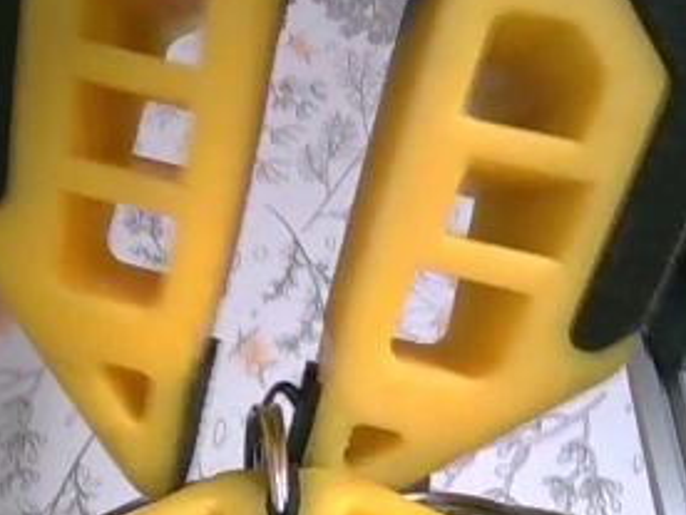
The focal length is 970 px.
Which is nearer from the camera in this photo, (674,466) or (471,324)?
(471,324)

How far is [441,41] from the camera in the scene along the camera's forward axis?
0.081 metres

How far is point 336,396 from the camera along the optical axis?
0.093 metres

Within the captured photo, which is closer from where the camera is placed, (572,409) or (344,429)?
(344,429)

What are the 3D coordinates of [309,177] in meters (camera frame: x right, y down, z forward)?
(-0.016, -0.036, 0.435)

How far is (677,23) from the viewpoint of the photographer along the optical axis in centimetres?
8.1

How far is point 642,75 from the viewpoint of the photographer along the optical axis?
0.270 feet

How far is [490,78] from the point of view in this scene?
95mm

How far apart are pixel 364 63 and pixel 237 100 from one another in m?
0.416

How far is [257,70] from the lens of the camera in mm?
83

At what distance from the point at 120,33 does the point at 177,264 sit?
2.3 centimetres

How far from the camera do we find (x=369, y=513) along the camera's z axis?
0.276 feet

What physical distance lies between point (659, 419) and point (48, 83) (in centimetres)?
33.0

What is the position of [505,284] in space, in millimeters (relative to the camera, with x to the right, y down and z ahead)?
(14, 2, 89)

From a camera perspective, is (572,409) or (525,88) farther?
(572,409)

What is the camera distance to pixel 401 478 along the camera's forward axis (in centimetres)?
9.8

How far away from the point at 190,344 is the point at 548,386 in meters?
0.034

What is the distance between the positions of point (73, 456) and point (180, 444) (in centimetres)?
26.2

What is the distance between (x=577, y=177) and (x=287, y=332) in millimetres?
301

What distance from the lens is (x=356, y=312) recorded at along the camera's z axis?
0.295ft

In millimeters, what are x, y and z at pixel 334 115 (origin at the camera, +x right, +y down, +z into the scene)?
(-5, -68, 464)
